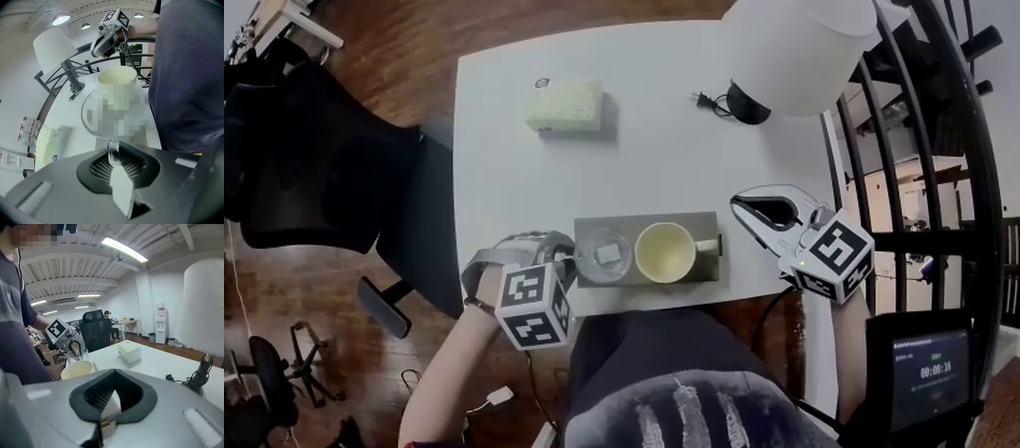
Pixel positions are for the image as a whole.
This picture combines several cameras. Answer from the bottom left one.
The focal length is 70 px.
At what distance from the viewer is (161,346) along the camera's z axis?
1.922 metres

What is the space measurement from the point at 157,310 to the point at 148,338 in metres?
1.032

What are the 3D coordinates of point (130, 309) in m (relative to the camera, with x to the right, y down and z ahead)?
(0.887, -1.289, 3.290)

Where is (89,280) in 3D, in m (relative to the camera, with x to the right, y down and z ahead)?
(-1.014, -2.445, 2.662)

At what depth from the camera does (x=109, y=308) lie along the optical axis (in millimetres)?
4541

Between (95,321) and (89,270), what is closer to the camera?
(95,321)

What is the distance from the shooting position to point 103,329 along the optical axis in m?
1.091

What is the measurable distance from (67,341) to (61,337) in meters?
0.033

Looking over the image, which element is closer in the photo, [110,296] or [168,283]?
[168,283]

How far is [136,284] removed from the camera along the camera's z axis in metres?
2.404

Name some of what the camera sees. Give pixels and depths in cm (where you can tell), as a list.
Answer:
- glass (77,354)
- mug (76,370): 20.6 cm

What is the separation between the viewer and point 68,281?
225.3 cm

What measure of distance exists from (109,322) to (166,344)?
2057 mm

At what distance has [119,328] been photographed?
3.906 meters

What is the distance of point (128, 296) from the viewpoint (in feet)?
10.362

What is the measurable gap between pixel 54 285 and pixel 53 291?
3.648 ft

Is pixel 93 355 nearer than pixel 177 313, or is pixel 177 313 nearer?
pixel 93 355

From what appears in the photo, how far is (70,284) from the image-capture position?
2.315 metres
